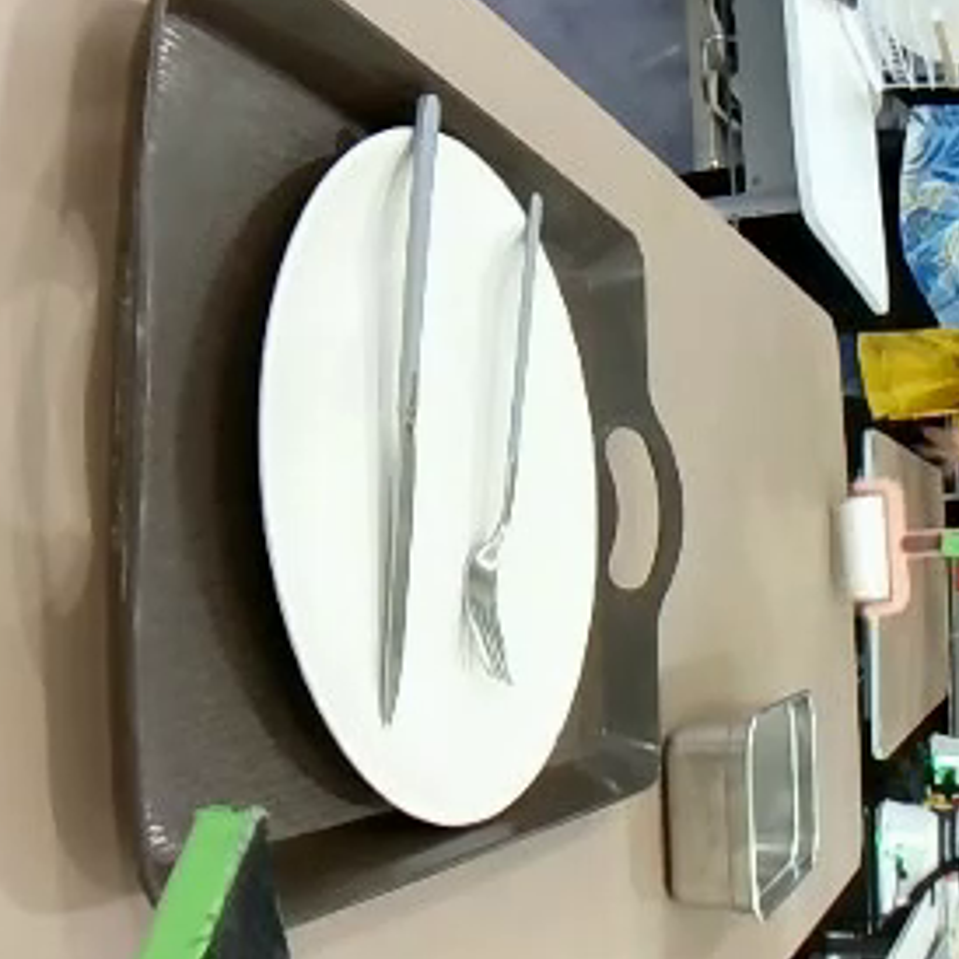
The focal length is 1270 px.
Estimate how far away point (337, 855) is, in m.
0.39
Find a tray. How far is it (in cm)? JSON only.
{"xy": [260, 75], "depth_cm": 39.6}
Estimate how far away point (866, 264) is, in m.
1.71
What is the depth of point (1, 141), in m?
0.29
